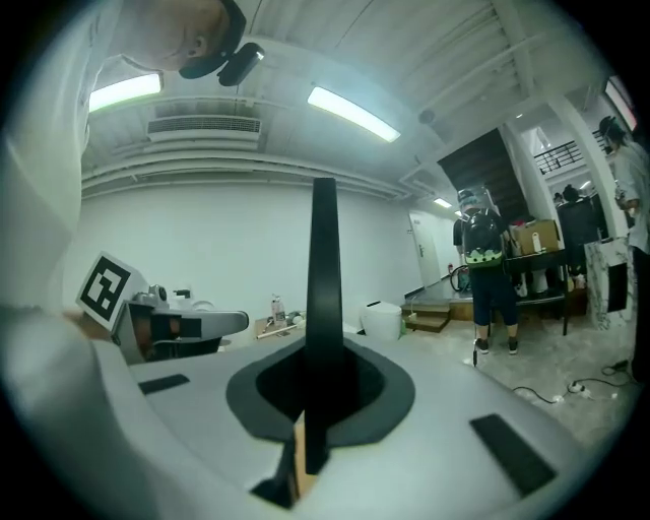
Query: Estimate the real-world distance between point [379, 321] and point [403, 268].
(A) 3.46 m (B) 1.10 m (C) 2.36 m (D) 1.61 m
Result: D
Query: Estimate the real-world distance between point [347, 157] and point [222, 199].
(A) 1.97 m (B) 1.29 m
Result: A
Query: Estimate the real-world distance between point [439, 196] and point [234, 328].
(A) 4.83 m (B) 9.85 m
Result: A
